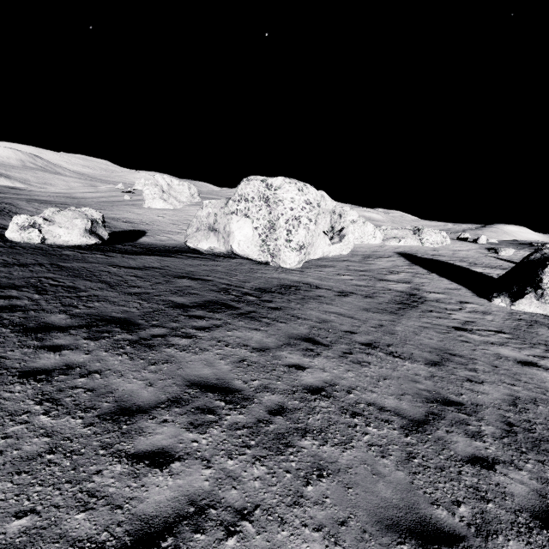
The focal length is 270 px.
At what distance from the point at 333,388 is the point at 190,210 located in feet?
200

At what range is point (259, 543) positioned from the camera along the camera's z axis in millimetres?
3232

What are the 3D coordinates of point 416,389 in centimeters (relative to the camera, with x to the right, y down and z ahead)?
(386, 311, 746)

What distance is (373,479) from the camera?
438cm

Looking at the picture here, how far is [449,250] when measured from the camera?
121ft

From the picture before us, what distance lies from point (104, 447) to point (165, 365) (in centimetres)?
235

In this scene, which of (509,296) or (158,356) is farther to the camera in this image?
(509,296)

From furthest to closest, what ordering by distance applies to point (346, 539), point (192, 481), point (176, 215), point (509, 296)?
point (176, 215)
point (509, 296)
point (192, 481)
point (346, 539)

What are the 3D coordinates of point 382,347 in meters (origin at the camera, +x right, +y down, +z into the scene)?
(3.86, 2.63, 9.84)

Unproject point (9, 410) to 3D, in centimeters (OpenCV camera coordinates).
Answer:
(-427, 218, 441)

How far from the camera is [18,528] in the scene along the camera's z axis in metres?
2.96

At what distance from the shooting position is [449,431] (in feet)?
19.5

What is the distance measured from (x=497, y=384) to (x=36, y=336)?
13.1m

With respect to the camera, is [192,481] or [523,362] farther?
[523,362]

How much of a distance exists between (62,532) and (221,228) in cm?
2257

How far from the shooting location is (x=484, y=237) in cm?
3972

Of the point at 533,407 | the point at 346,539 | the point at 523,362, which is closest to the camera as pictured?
the point at 346,539

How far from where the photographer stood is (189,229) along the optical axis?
1112 inches

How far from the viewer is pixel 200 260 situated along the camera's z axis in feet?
72.0

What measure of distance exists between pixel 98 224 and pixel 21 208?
25111mm

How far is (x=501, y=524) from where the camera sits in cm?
405

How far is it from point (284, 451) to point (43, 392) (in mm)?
4403

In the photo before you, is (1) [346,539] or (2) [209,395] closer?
(1) [346,539]
